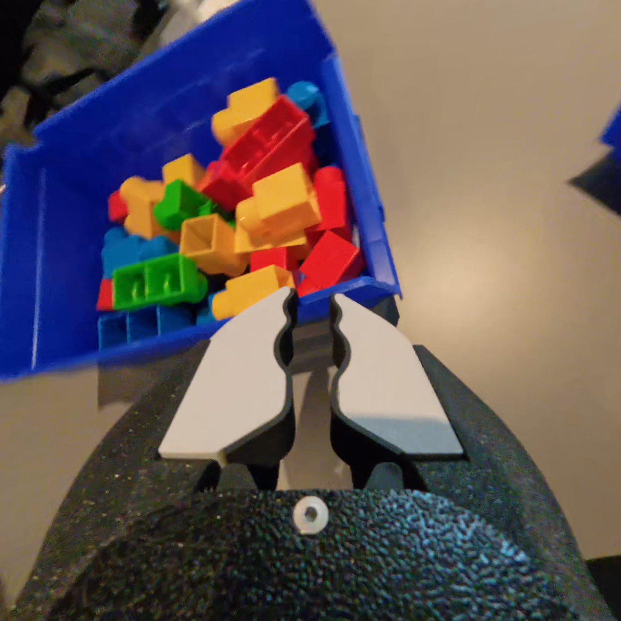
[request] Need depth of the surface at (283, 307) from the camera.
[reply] 4.5 in
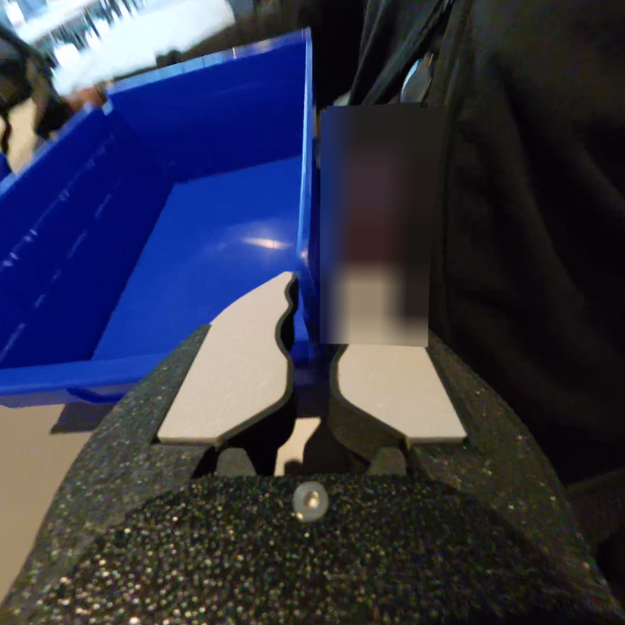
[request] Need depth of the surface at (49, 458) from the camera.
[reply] 7.7 in
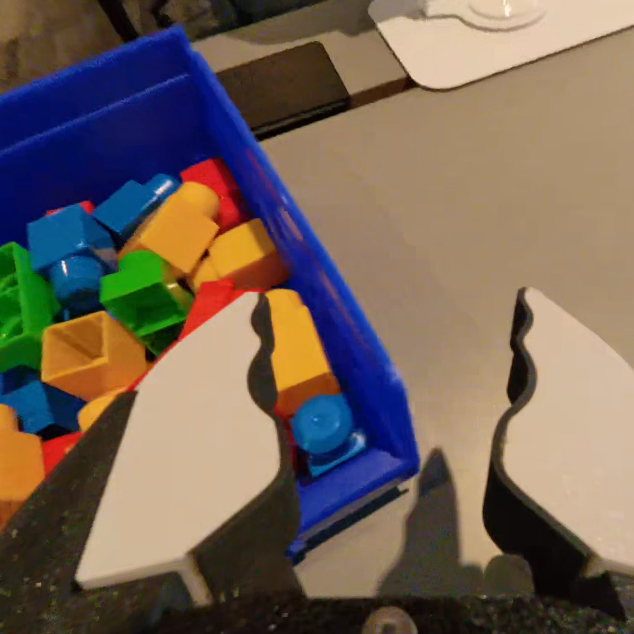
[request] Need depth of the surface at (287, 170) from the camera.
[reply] 14.6 in
